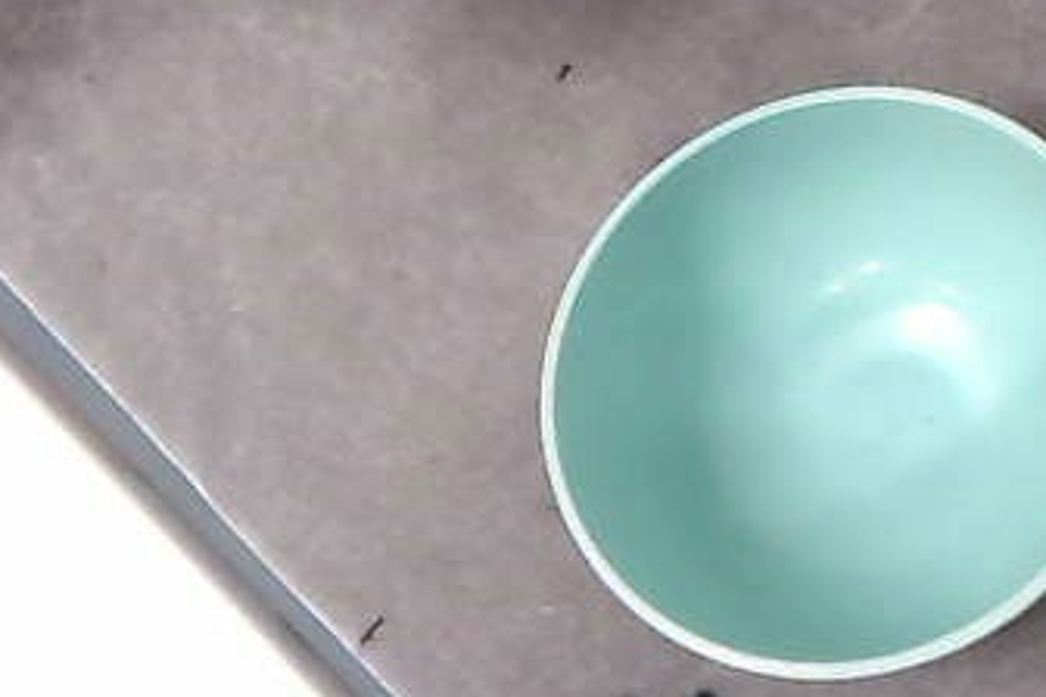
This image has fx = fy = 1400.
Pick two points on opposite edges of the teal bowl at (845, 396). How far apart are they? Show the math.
Physical size ≈ 12.0 cm
Edge pixels: (845, 91), (845, 676)
Size in the image = 676 - 91 = 585 px
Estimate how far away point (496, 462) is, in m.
0.35
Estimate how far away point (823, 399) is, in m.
0.32
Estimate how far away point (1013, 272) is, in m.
0.30
